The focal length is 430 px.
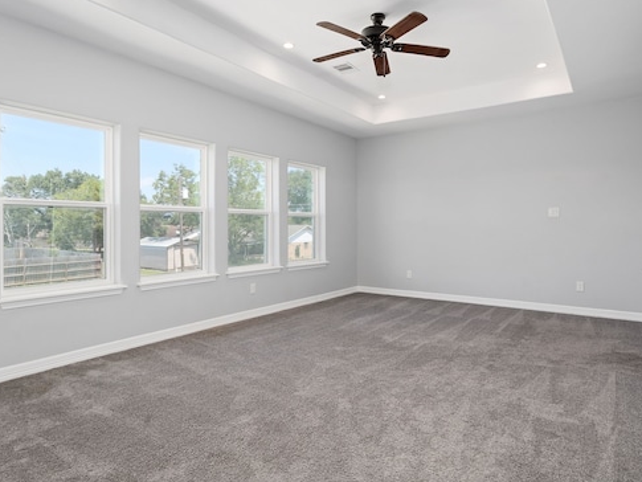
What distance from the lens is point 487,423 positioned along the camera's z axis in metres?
2.48

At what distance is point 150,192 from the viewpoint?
446 cm

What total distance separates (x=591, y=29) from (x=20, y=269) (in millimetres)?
4911

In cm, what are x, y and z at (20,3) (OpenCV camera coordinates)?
(-211, -167, 311)

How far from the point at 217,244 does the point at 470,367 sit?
3.00 m

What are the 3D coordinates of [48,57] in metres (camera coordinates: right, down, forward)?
(-2.17, -1.47, 3.54)

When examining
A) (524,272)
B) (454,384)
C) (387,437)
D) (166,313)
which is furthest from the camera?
(524,272)

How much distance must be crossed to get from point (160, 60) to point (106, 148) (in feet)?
3.18

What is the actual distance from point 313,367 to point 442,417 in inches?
49.0

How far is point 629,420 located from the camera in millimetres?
2451

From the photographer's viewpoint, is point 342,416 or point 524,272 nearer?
point 342,416

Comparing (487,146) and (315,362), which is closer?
(315,362)

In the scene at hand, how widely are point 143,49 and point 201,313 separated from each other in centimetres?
268

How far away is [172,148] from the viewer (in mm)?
4676

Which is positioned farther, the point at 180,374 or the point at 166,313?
the point at 166,313

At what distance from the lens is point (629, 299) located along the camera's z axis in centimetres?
498

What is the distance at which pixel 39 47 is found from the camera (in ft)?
11.4

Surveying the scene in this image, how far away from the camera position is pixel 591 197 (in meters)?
5.21

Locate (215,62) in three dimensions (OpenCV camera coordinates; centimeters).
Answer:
(-99, -168, 409)

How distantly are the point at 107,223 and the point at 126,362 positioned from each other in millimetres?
1276

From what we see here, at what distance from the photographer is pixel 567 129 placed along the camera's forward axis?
5.35m

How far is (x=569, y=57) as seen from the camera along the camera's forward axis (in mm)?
3814

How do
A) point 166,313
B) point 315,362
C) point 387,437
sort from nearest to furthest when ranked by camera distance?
point 387,437, point 315,362, point 166,313
